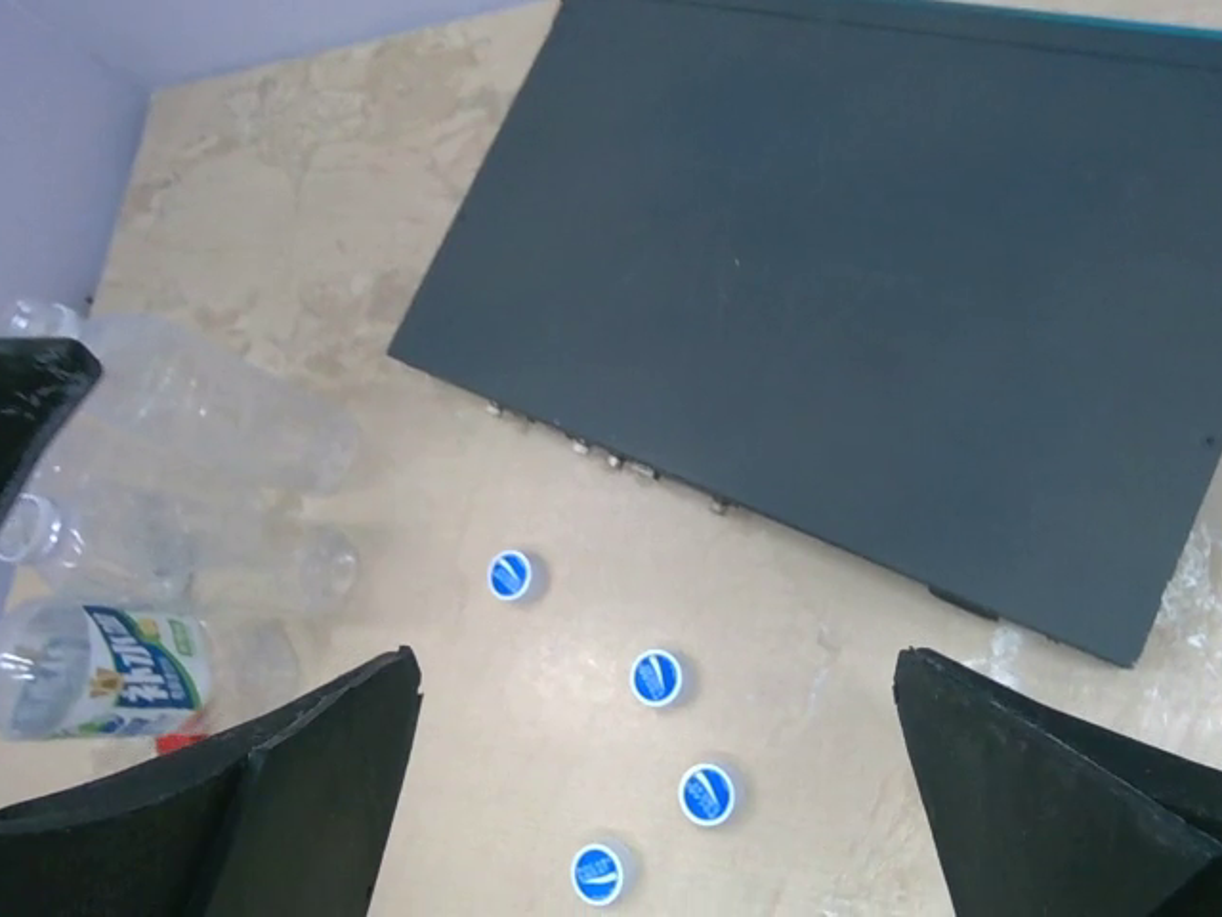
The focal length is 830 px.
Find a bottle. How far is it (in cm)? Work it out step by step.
Location: (180, 392)
Edges: (16, 311), (343, 474)
Size in pixels = √((343 - 16)² + (474 - 311)²) = 365 px
Real size ≈ 20.2 cm
Distance from the camera = focal length × real size / size in pixels = 830 × 20.2 / 365 = 45.9 cm
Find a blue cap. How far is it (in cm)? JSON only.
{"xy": [657, 669], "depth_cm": 43.5}
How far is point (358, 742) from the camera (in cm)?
11.4
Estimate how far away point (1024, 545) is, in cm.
35.6
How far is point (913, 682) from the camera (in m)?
0.136
